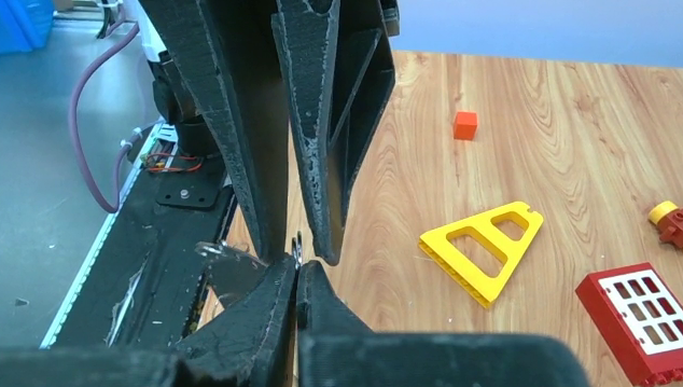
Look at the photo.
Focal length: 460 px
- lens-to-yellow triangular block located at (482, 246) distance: 49 cm
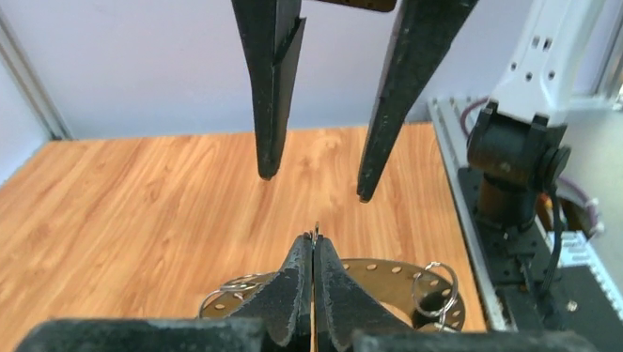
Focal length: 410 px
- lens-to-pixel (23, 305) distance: 46 cm
